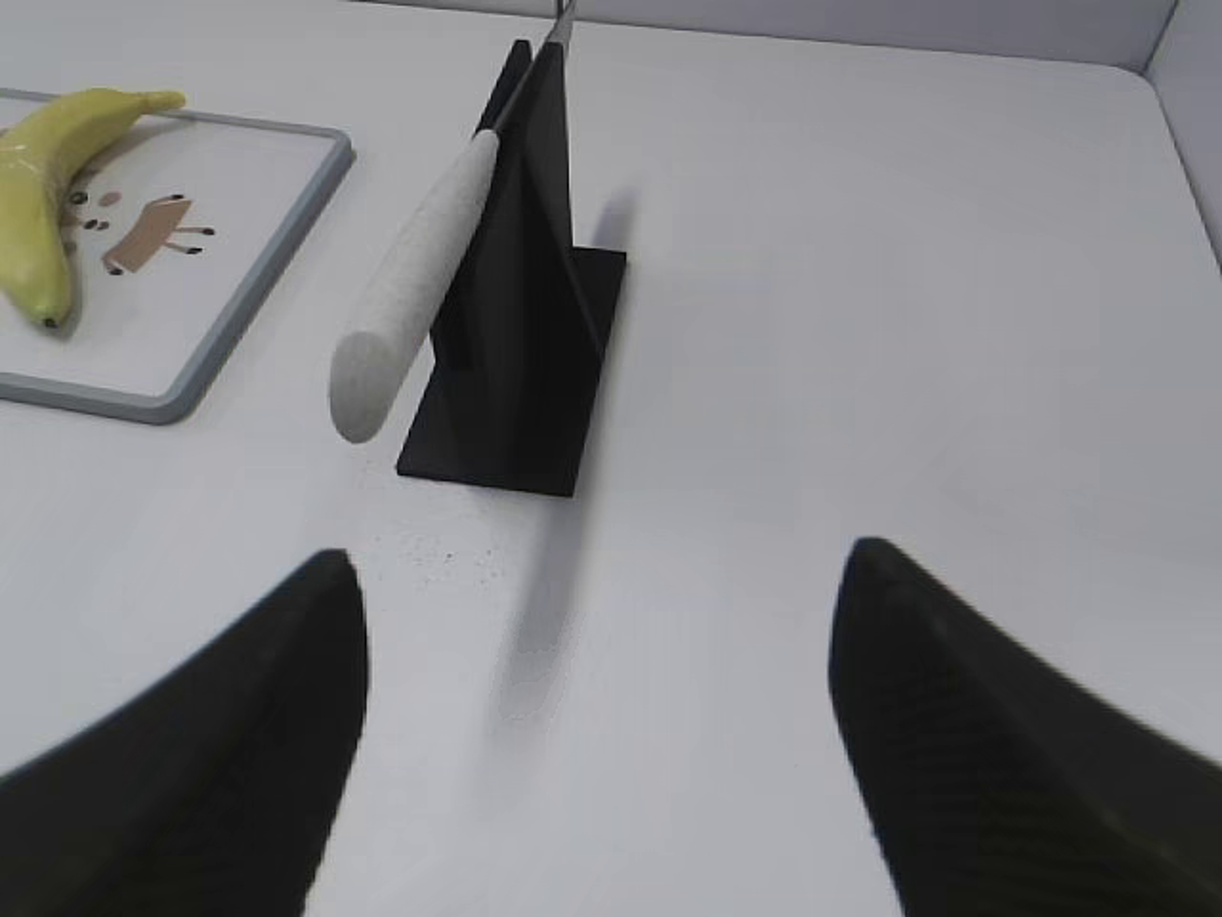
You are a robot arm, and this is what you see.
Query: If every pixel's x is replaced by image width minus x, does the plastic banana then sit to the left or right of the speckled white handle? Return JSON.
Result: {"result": "right"}
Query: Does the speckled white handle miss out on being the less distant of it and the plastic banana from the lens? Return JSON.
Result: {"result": "no"}
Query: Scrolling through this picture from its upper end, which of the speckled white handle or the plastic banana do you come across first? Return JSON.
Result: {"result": "the plastic banana"}
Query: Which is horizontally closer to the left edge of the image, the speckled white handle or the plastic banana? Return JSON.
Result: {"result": "the plastic banana"}
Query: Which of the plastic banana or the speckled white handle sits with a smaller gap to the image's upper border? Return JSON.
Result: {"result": "the plastic banana"}
